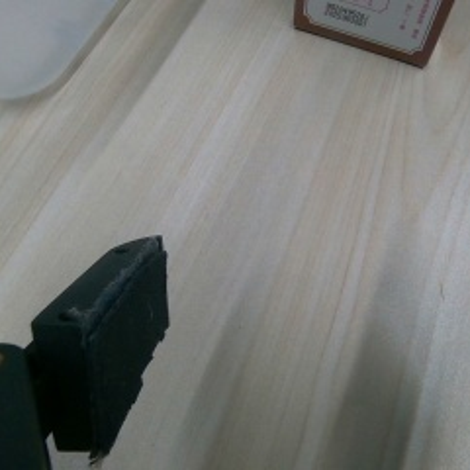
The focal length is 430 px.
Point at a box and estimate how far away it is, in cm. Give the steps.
Location: (390, 26)
Edge pixels: (310, 33), (439, 33)
Apparent size = 439 - 310 = 129 px
Real size ≈ 5.2 cm
Depth = focal length * real size / apparent size = 430 * 5.2 / 129 = 17.3 cm
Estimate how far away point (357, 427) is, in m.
0.121
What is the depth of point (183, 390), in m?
0.123
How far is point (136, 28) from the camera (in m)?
0.180
